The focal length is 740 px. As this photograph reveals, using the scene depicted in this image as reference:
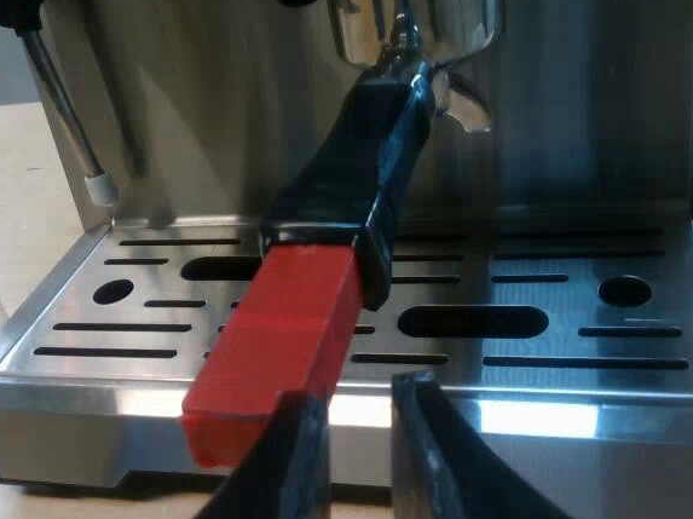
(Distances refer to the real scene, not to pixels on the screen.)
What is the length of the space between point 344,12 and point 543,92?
0.105 m

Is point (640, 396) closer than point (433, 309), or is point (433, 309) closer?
point (640, 396)

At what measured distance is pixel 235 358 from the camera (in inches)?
5.31

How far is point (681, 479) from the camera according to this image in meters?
0.233

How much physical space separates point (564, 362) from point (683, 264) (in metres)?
0.071

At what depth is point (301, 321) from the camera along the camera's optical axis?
140 millimetres

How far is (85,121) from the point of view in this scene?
0.363 meters

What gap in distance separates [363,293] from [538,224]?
18.4 cm

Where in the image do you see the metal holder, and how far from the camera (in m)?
(414, 21), 0.237 m

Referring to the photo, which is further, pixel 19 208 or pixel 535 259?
pixel 19 208

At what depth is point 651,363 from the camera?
0.249m

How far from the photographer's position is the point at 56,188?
1.898 ft

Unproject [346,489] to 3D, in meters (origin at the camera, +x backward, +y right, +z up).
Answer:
(-0.299, 0.000, -0.093)

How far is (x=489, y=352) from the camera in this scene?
26.7 cm

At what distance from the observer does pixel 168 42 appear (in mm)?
332

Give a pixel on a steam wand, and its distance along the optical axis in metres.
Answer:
(63, 98), 0.342 metres

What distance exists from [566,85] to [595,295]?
87mm

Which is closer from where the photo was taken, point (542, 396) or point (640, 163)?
point (542, 396)

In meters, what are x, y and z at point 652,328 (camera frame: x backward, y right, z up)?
(-0.262, 0.108, -0.024)
